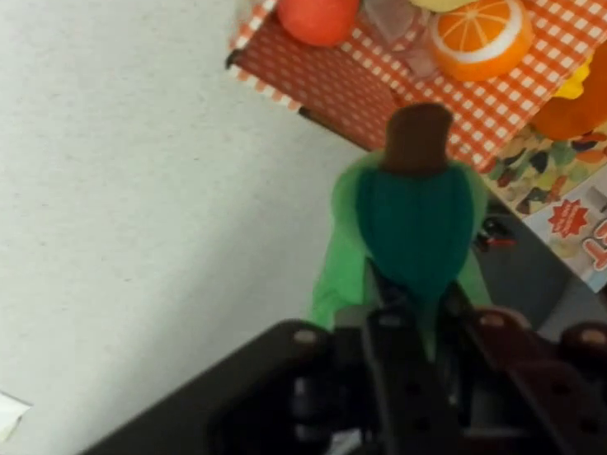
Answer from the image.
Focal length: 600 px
How far does the surface at (582,147) lie from the point of view of this shot in centimetres? Tell me briefly. 42.4 centimetres.
Which is further off, the surface at (190,205) or the surface at (268,318)? Tell me briefly. Farther: the surface at (268,318)
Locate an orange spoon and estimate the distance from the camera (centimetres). No orange spoon in view, so I can't say.
